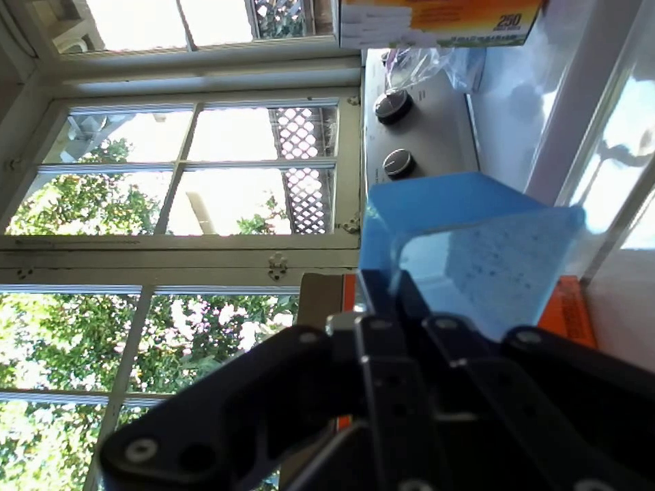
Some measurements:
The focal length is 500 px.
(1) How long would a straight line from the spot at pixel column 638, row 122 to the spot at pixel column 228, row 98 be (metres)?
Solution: 1.361 m.
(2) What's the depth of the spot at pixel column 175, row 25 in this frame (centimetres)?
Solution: 153.8 cm.
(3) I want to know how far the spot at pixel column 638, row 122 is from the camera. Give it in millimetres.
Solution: 324 mm.
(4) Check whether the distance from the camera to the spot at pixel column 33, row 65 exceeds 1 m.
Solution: Yes.
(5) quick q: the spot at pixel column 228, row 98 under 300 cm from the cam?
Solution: Yes.
